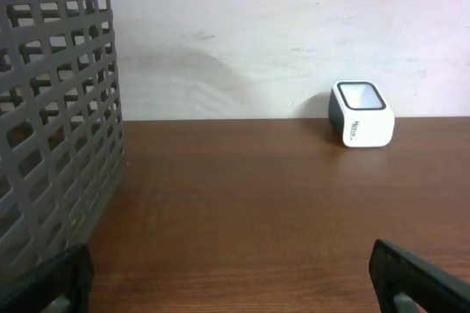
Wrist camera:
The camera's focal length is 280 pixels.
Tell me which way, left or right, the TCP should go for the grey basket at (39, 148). left
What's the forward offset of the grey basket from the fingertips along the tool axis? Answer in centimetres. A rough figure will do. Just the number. 12
